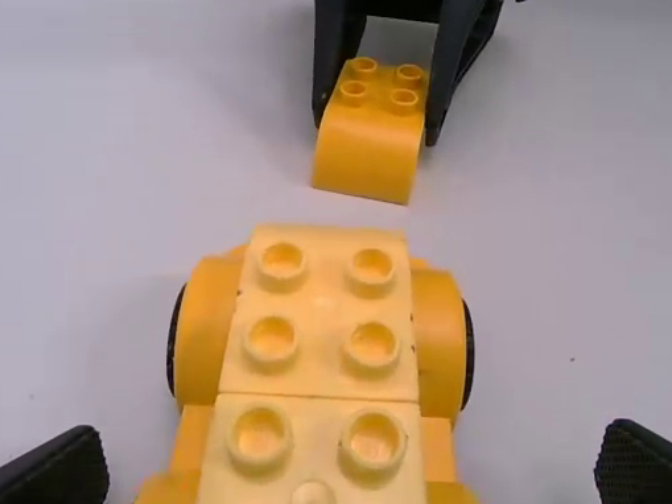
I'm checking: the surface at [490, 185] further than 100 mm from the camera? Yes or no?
Yes.
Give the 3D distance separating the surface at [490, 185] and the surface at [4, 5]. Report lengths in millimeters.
It's about 233 mm.
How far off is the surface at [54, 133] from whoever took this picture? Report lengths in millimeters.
The depth is 182 mm.
